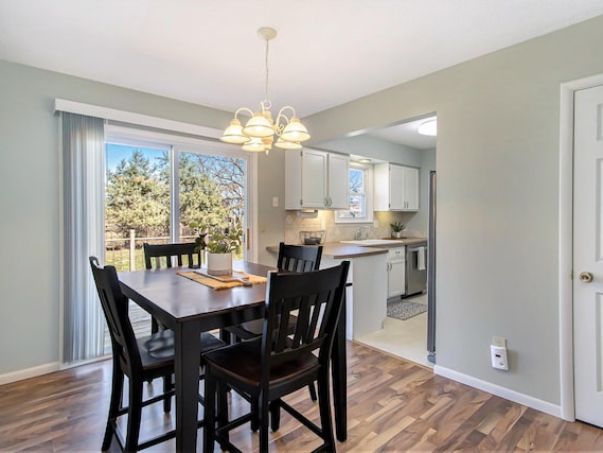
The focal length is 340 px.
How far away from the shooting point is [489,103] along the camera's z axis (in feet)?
7.97

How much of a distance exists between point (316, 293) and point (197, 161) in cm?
263

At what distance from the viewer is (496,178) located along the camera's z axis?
2.41 m

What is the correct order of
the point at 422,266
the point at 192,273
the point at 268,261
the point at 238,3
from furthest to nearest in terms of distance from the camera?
the point at 422,266
the point at 268,261
the point at 192,273
the point at 238,3

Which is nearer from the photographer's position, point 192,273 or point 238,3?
point 238,3

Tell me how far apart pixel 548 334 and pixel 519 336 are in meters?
0.17

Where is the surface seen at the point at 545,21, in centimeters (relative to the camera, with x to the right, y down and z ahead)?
(149, -125, 205)

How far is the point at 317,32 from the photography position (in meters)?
2.17

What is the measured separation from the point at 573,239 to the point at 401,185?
361cm

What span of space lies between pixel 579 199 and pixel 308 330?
188 cm

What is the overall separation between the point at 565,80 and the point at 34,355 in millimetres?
4285

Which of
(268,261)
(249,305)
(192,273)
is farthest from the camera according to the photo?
(268,261)

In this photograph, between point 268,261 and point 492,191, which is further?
point 268,261

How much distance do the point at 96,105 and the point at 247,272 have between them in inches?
79.4

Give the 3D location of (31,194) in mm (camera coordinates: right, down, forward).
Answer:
(-2120, -249, 2625)

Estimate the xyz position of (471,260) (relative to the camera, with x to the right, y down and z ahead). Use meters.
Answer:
(1.29, 0.26, 2.55)

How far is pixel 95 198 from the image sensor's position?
2860 millimetres

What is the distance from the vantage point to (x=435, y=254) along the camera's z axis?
2.87 meters

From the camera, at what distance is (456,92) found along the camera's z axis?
8.56 feet

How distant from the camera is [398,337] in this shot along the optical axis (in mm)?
3523

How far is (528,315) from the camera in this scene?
2278mm

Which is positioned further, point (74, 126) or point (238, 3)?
point (74, 126)

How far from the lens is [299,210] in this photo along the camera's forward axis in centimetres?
433
